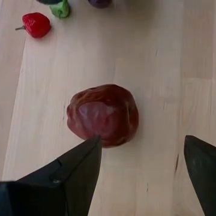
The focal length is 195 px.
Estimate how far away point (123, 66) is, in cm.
28.5
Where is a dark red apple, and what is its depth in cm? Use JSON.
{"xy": [102, 114], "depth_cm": 20.3}
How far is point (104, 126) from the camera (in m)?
0.204
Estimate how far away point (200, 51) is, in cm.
28.6
